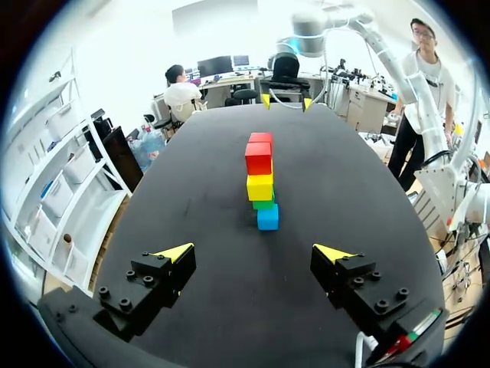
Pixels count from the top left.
What gripper opening do I need for the blue cube at [268, 218]?
Options: 5.2 cm | 9.3 cm | 1.7 cm | 3.0 cm
3.0 cm
Give your best guess for how wide the yellow cube at [259, 184] is.
Options: 0.7 cm | 1.5 cm | 3.0 cm | 5.9 cm
3.0 cm
Before I do anything, I need to know how wide the red cube at [257, 152] is.
Options: 3.1 cm | 4.6 cm
3.1 cm
how far the blue cube at [268, 218] from the yellow cube at [259, 184]
Options: 10.5 cm | 6.0 cm
6.0 cm
Identify the one closer to the camera: the yellow cube at [259, 184] or the green cube at [259, 205].
Options: the green cube | the yellow cube
the yellow cube
